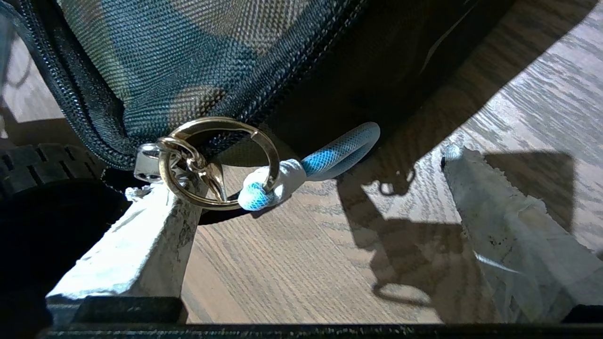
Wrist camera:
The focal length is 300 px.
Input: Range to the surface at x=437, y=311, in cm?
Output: Roughly 21.6 centimetres from the viewpoint.
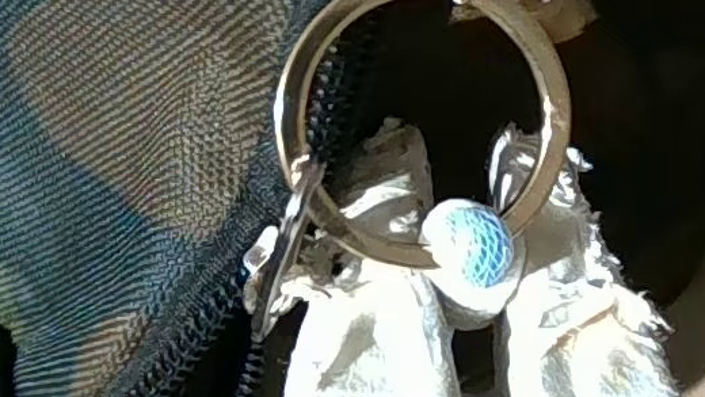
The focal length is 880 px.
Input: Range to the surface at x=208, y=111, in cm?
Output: Roughly 11.8 centimetres from the viewpoint.
